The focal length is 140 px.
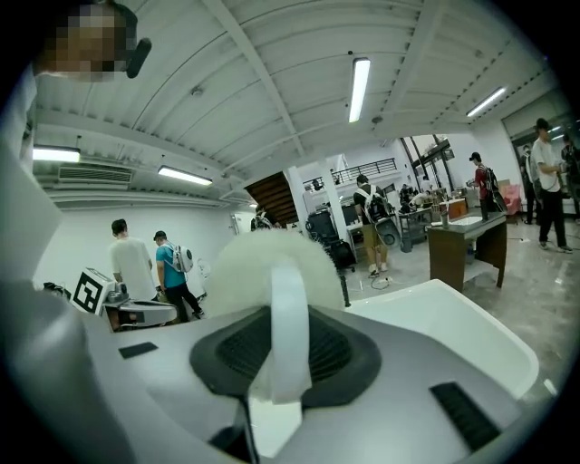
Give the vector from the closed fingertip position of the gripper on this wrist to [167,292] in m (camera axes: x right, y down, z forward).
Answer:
(-1.924, 0.784, 1.534)

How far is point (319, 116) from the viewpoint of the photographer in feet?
6.421

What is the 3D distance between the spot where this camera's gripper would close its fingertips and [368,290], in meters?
2.008

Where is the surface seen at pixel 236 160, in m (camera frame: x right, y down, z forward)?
(-1.223, -1.724, 2.710)

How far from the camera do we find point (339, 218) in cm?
301.4

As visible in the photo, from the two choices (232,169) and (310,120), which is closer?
(310,120)

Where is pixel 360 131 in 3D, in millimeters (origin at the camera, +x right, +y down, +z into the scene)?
(1628, -2523, 2588)

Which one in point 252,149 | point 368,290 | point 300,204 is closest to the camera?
point 368,290

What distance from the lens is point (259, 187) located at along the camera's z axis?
4064 mm

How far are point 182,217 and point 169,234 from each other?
0.587 metres

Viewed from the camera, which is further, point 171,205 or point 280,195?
point 280,195

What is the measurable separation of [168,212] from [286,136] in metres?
3.178

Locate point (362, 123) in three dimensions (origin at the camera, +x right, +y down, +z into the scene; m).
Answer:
(1.527, -2.481, 2.281)

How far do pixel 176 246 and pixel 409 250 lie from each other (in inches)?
169.46

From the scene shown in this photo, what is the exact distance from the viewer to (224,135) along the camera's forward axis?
1.835 metres

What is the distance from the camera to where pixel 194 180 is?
2233 millimetres

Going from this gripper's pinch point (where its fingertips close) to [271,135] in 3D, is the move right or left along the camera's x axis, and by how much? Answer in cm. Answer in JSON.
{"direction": "left", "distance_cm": 36.5}

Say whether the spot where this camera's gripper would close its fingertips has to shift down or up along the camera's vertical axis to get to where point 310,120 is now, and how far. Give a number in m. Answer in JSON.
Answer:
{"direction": "up", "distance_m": 2.182}

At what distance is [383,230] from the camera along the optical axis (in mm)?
1725

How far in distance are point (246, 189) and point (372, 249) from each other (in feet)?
12.357

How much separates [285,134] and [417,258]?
3.357m

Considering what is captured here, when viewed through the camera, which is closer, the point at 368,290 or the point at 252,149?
the point at 368,290

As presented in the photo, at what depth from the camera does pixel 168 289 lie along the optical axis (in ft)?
5.397

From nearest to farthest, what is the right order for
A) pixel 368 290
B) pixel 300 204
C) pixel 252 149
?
pixel 368 290, pixel 252 149, pixel 300 204

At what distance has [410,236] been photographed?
2550 millimetres

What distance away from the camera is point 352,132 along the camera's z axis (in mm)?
2604

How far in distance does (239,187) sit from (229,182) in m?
0.318
